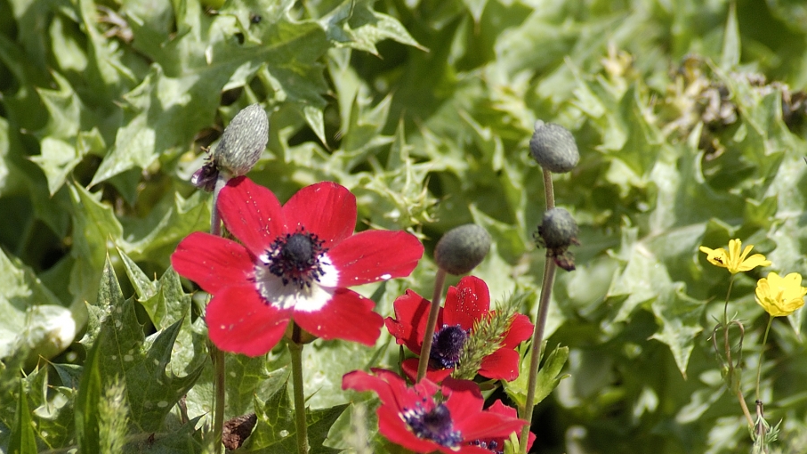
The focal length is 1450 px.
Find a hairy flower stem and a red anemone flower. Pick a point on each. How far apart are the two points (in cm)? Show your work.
Hairy flower stem: pixel (523, 443), depth ≈ 37.8 cm
Red anemone flower: pixel (291, 266), depth ≈ 36.6 cm
Offset in the image plane ≈ 7.4 cm
Depth offset = 37.8 - 36.6 = 1.2 cm
Total distance = √(offset in the image plane² + depth offset²) = √(7.4² + 1.2²) = 7.5 cm
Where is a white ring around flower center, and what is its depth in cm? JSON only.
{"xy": [294, 291], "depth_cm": 36.7}
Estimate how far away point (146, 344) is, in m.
0.40
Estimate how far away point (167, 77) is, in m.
0.53
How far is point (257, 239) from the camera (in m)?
0.37
